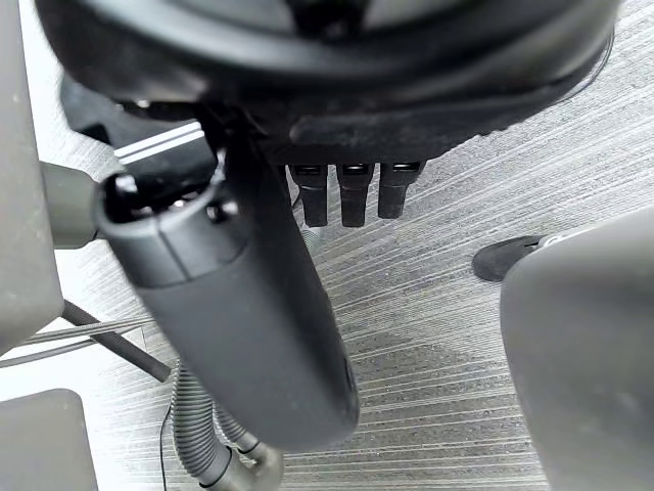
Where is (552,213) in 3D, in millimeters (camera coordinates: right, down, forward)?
(361, -59, 501)

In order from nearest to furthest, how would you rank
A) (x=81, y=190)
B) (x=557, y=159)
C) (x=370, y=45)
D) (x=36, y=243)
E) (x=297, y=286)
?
(x=370, y=45)
(x=297, y=286)
(x=36, y=243)
(x=81, y=190)
(x=557, y=159)

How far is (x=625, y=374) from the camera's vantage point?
99mm

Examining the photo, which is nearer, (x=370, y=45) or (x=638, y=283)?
(x=370, y=45)

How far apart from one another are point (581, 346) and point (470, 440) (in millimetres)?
585

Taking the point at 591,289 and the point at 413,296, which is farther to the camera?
the point at 413,296

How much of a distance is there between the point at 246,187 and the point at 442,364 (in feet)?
2.055

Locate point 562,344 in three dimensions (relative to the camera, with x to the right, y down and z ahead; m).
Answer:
(0.088, 0.036, 0.117)

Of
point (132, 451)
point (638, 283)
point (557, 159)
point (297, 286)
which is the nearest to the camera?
point (297, 286)

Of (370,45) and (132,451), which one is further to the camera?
(132,451)

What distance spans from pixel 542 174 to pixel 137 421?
1340 millimetres

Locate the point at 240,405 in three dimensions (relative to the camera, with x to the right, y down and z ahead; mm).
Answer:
(-20, 35, 70)

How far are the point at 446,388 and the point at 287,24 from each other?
66.3cm

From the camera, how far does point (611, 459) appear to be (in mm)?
101

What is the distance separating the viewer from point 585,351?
0.361 feet

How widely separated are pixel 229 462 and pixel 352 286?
15.17 inches

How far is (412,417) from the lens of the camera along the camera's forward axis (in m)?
0.622

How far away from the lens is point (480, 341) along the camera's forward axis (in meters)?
0.558

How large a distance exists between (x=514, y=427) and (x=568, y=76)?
0.655m

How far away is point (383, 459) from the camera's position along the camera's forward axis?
2.140ft

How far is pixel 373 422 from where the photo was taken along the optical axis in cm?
66.1

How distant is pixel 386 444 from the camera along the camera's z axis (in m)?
0.649

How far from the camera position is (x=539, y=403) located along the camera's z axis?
12.5 cm
